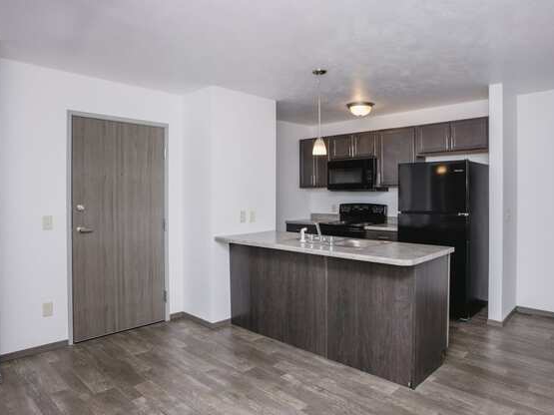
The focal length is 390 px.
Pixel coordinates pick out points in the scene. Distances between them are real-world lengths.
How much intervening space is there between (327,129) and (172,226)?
2.93 meters

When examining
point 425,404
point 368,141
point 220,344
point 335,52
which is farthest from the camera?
point 368,141

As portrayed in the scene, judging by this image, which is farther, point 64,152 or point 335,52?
point 64,152

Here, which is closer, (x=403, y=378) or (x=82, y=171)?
(x=403, y=378)

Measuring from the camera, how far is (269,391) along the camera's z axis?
2.58 m

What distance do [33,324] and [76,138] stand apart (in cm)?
160

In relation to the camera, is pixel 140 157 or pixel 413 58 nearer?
pixel 413 58

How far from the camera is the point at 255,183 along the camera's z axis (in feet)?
13.8

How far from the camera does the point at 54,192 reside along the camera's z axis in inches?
133

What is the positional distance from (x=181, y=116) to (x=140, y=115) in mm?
447

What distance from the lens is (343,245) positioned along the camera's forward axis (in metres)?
3.21

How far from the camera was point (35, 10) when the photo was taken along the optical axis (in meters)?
2.29

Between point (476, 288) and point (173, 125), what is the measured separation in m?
3.56

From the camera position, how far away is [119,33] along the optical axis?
2602 mm

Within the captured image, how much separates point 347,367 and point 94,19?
2.87 meters

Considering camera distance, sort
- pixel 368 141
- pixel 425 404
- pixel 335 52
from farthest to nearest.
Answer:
1. pixel 368 141
2. pixel 335 52
3. pixel 425 404

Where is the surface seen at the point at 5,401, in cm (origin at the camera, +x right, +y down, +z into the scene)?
(-170, 122, 252)

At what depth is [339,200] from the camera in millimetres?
5858

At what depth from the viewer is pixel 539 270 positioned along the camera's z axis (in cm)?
410

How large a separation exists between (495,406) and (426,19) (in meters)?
2.36

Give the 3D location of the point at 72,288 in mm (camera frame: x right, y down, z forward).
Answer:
(-1780, 708, 3474)

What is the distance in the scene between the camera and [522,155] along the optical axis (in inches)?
164

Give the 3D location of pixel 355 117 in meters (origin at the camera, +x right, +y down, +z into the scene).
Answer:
(1.09, -1.25, 5.43)
